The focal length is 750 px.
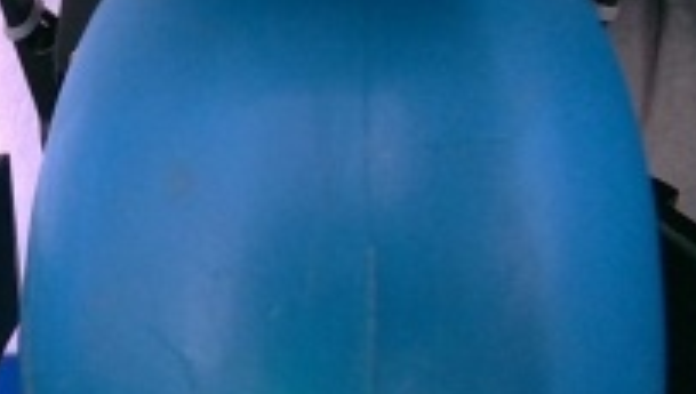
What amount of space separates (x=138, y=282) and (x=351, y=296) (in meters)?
0.018

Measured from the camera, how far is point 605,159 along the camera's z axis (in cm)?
6.5

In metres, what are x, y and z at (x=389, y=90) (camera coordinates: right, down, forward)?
(0.003, -0.008, 0.059)

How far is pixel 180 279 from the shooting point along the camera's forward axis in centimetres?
5.6

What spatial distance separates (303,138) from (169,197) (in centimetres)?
1.2

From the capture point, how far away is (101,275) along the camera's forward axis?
71 millimetres

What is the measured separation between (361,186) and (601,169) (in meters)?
0.021

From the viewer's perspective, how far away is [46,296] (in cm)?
6.7

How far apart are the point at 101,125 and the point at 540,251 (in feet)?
0.119

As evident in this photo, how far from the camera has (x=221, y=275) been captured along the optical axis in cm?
5.6

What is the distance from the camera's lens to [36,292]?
0.064 metres

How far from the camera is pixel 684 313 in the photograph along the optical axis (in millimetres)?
89

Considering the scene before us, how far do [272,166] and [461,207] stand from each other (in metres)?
0.015

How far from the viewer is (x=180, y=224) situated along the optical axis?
0.057m

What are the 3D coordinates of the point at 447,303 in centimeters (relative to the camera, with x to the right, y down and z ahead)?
(0.7, 0.8, 5.8)

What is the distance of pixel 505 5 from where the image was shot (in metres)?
0.064

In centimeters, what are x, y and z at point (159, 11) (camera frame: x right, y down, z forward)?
(-1.6, -1.6, 6.1)
